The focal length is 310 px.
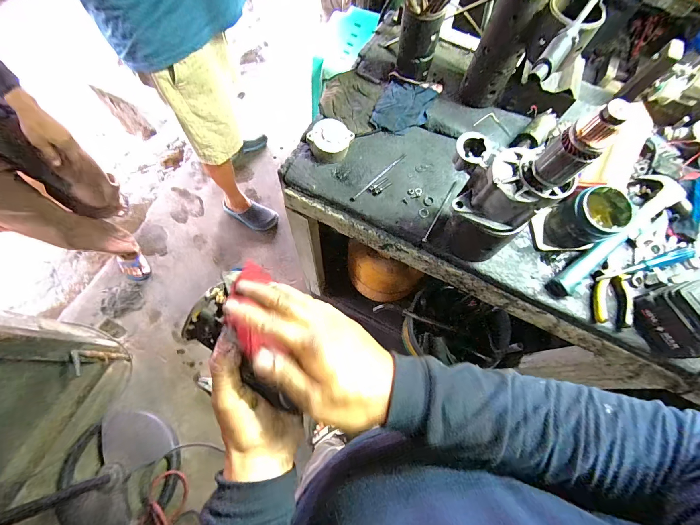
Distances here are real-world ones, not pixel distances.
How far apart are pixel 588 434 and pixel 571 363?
59.9cm

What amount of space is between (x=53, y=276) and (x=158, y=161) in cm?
83.2

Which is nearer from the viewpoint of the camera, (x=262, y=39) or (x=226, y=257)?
(x=226, y=257)

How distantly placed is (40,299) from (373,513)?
7.038ft

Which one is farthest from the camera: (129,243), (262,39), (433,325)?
(262,39)

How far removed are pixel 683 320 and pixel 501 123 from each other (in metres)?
0.499

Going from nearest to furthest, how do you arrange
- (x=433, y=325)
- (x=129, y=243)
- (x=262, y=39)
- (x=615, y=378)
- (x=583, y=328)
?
(x=583, y=328) → (x=615, y=378) → (x=433, y=325) → (x=129, y=243) → (x=262, y=39)

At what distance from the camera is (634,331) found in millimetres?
559

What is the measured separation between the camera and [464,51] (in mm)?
769

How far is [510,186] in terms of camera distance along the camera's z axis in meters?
0.441

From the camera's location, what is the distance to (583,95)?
73.1cm

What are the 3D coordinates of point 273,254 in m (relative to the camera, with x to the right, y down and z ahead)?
(-0.362, -0.039, 1.476)

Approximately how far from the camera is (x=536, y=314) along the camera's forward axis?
620mm

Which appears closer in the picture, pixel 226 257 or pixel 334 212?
pixel 334 212

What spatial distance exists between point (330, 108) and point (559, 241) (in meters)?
0.563

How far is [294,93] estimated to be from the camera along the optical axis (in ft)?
6.274

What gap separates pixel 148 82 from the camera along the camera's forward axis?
0.901 meters

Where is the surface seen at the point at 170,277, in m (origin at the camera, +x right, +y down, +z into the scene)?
(-0.817, 0.067, 1.425)

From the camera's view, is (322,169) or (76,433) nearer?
(322,169)

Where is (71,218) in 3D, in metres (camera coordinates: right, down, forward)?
(-0.919, -0.145, 1.035)

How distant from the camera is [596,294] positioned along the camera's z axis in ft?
1.891

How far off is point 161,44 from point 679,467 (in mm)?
1146

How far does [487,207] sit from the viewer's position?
0.482 meters
